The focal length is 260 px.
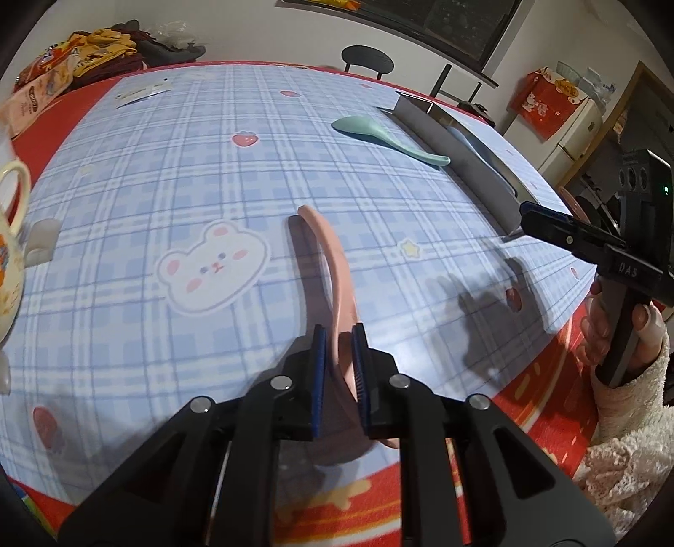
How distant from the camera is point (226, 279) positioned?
134 mm

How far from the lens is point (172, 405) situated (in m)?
0.090

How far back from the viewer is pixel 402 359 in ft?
0.453

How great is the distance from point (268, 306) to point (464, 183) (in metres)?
0.289

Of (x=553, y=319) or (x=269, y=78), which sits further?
(x=269, y=78)

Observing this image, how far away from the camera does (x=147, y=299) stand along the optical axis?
4.38 inches

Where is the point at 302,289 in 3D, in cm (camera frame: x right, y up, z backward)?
(-1.9, -1.1, -14.5)

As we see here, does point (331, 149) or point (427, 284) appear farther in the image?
point (331, 149)

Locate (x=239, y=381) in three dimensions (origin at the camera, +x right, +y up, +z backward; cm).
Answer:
(-4.6, -5.2, -10.7)

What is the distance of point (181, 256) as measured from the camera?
0.131m

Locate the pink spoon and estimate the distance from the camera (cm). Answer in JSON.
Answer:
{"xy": [333, 269], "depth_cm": 13.8}

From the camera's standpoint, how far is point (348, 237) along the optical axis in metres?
0.177

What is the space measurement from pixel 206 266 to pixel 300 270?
0.055 metres

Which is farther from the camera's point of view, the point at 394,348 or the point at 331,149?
the point at 331,149

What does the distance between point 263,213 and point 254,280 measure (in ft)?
0.171

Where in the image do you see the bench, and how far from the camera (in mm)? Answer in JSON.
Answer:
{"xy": [169, 168], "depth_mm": 165}

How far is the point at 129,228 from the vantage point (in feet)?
0.421

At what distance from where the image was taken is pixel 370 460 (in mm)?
102

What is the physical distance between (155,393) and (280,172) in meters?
0.177
